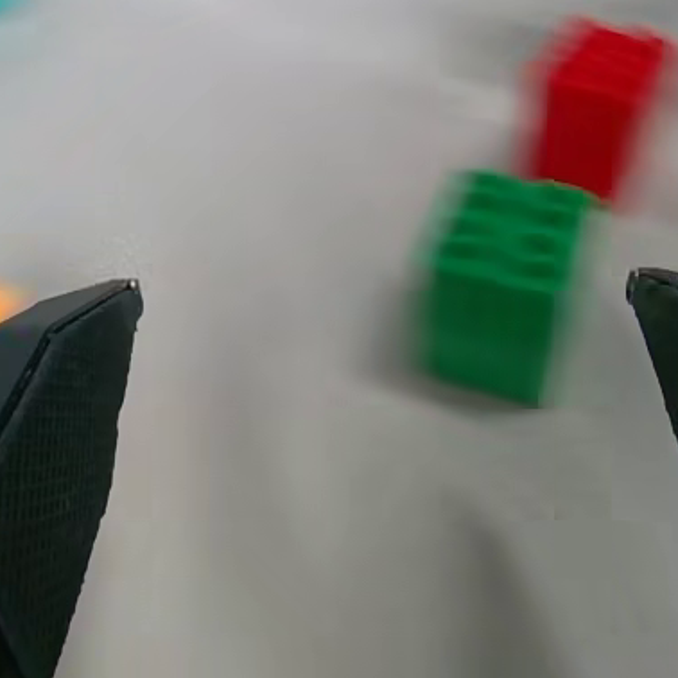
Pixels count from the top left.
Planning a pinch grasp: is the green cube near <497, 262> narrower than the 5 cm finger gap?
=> Yep
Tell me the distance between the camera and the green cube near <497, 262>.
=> 14.0 cm, roughly.
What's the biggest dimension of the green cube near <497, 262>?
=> Somewhere around 4.7 cm.
